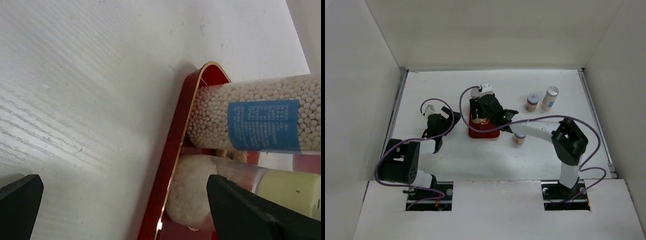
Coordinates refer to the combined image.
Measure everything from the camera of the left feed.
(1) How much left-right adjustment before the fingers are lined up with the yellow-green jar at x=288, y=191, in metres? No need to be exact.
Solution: 0.10 metres to the right
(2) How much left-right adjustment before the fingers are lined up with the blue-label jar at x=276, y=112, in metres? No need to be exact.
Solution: 0.11 metres to the right
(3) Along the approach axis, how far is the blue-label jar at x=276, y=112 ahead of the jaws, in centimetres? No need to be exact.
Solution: about 6 centimetres
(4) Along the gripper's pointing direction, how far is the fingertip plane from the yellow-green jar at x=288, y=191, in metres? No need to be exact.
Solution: about 0.01 metres
